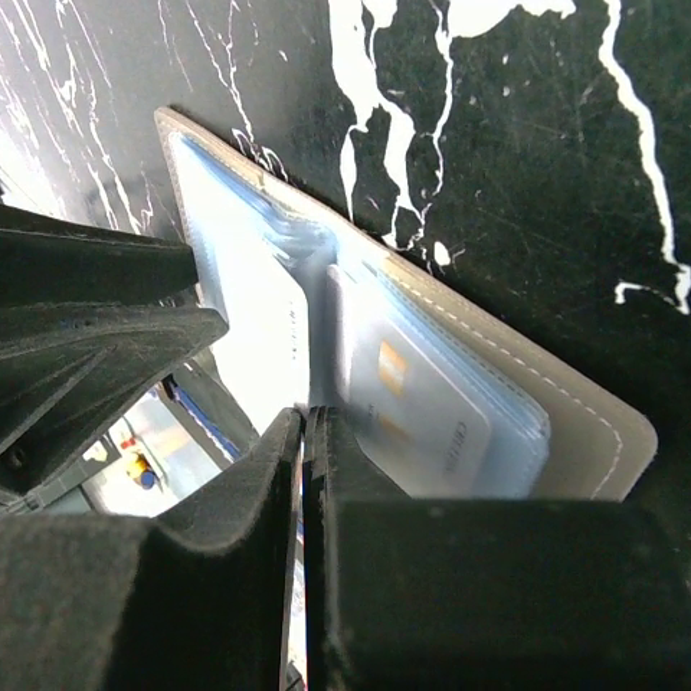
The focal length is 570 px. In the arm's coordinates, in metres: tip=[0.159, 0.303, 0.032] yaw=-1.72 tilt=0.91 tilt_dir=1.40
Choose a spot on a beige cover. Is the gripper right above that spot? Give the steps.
Beige cover: pixel (603, 442)
Going straight down, the gripper lands at: (362, 379)
Offset right in the image: about 0.059 m
Offset up in the image: about 0.048 m (as if seen from straight overhead; perspective puts the point's pixel below the landing spot)
Image right, in the arm's axes = (cos(yaw), sin(yaw)) = (cos(-1.72), sin(-1.72)) = (-0.149, -0.989)
Image up, in the arm's axes = (-sin(yaw), cos(yaw)) = (0.989, -0.149)
Move = offset right * image right + offset up * image up = 0.059 * (-0.149, -0.989) + 0.048 * (0.989, -0.149) = (0.039, -0.066) m
Target = tip + move = (0.159, 0.303) + (0.039, -0.066) = (0.198, 0.237) m
Length of the move = sqrt(0.039^2 + (-0.066)^2) = 0.077 m
Lined up (within 0.02 m)? 0.077 >= 0.02, so no
